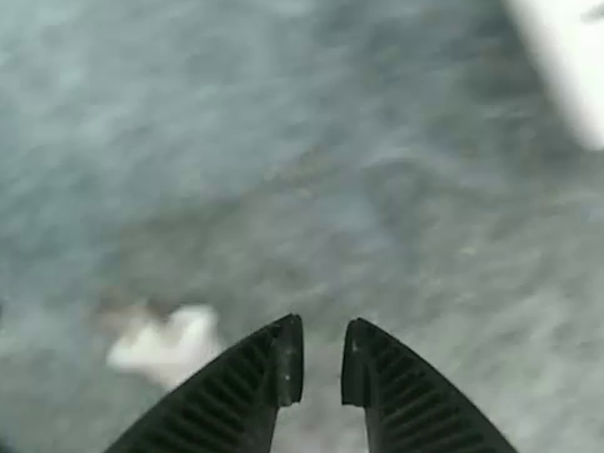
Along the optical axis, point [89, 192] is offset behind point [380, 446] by 0.03m.
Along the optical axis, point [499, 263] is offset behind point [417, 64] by 0.02m.
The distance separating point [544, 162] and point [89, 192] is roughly 0.09m.
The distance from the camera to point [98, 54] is 0.10m.
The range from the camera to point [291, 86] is 0.10m.
